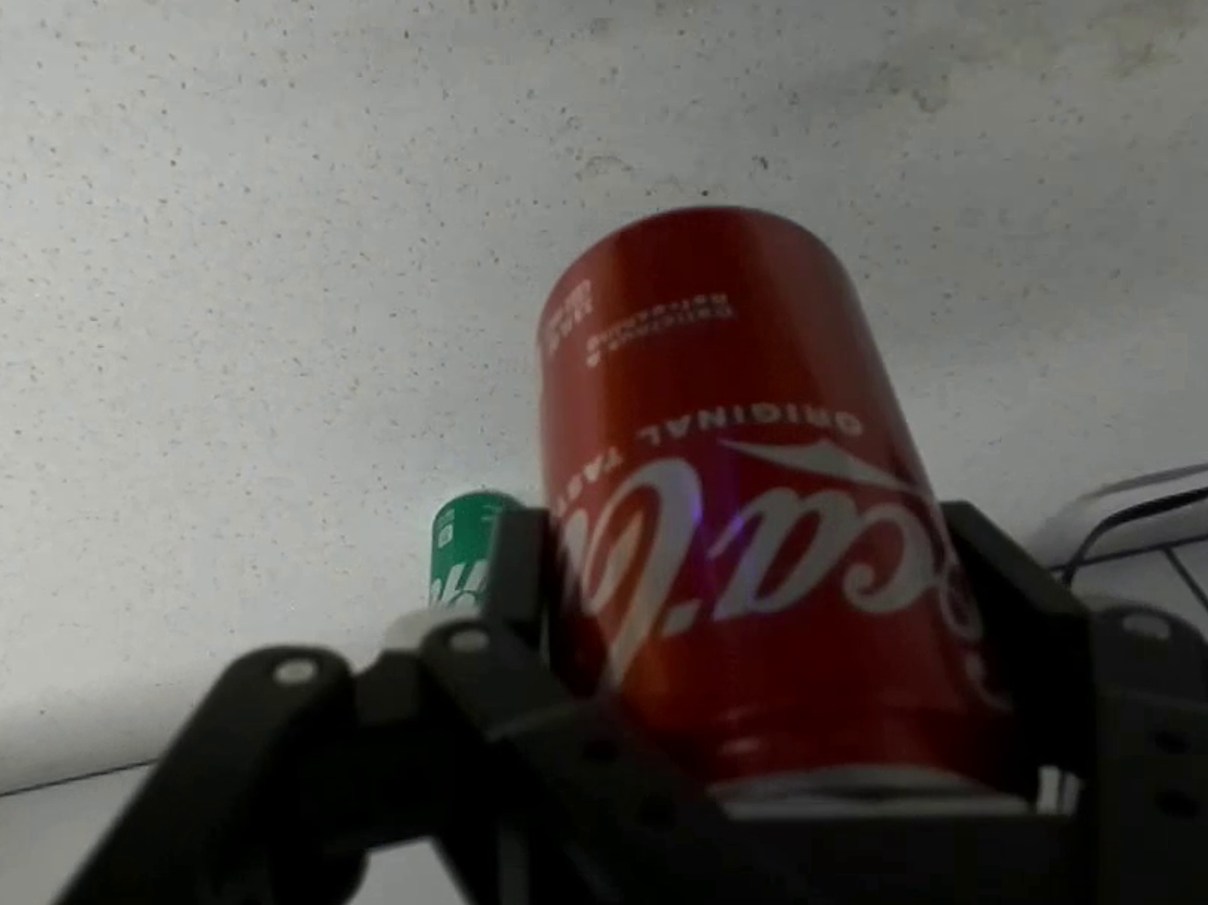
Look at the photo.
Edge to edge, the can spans 5.2 cm.
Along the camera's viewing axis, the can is 15.1 cm out.
